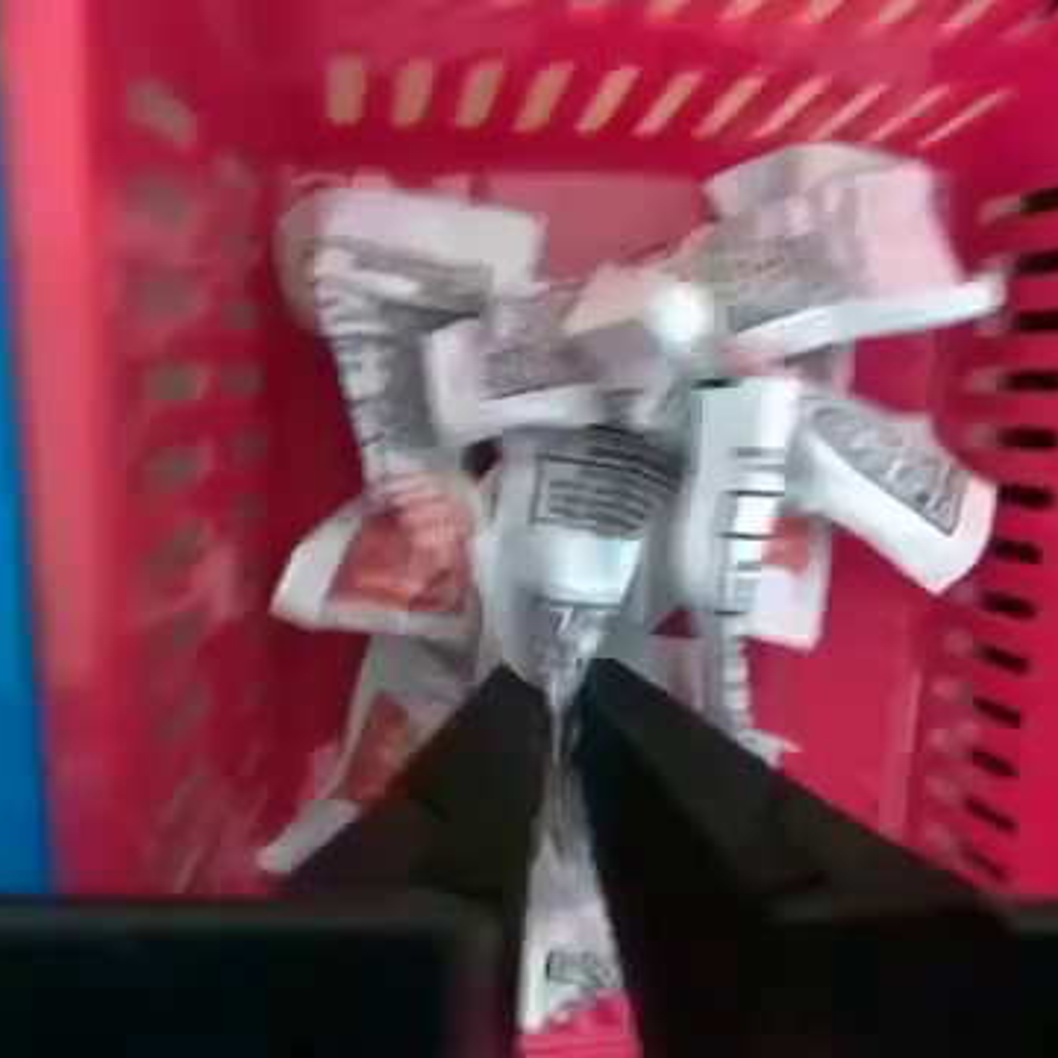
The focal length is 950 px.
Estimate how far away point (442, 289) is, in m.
0.110
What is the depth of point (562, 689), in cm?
10.5
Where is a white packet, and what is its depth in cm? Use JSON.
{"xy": [889, 486], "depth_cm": 11.1}
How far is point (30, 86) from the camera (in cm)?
6.0
